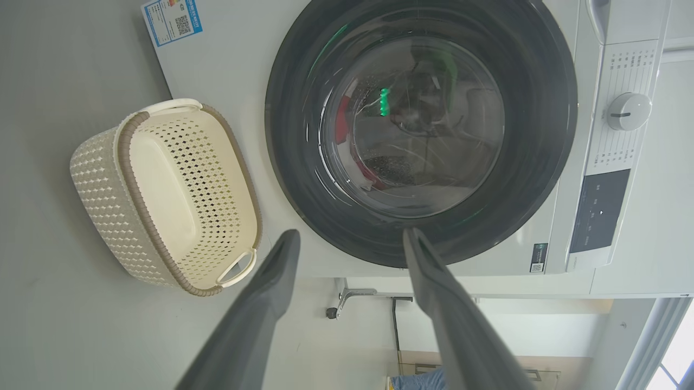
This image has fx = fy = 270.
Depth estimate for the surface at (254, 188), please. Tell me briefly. 52 centimeters from the camera.
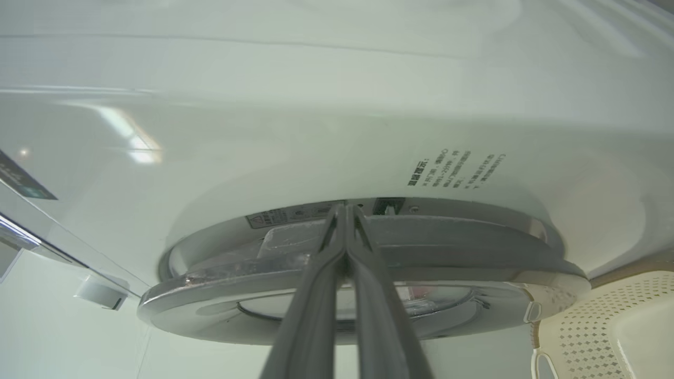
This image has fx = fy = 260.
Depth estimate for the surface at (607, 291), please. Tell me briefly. 29 centimeters from the camera.
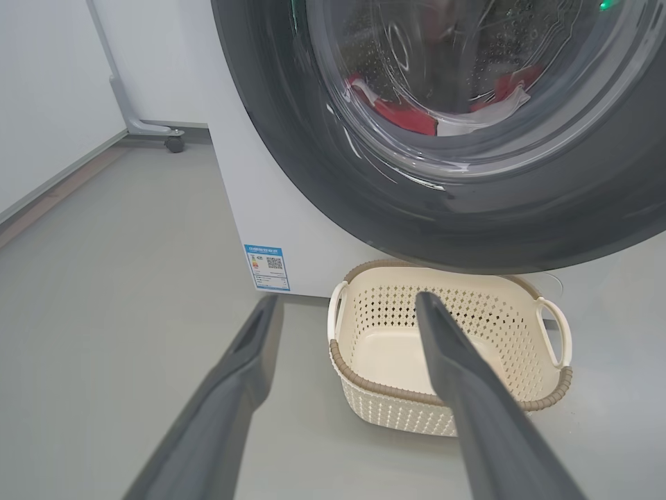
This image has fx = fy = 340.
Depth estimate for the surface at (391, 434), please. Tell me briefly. 45 centimeters from the camera.
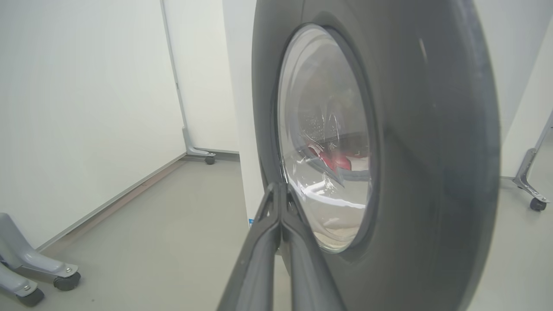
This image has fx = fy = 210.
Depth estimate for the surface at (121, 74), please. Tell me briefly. 78 centimeters from the camera.
